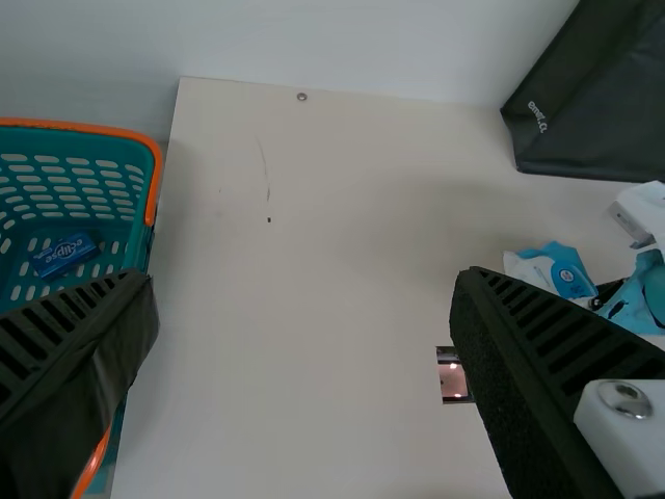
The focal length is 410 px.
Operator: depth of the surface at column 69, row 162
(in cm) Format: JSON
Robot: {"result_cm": 47.7}
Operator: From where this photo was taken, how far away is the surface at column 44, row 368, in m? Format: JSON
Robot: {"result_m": 0.073}
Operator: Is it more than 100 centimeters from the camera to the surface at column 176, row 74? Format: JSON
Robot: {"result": false}
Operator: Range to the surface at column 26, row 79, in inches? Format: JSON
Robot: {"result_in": 21.8}
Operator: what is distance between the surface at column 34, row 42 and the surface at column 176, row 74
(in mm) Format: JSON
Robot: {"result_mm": 168}
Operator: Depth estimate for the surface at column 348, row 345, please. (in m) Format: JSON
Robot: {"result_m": 0.430}
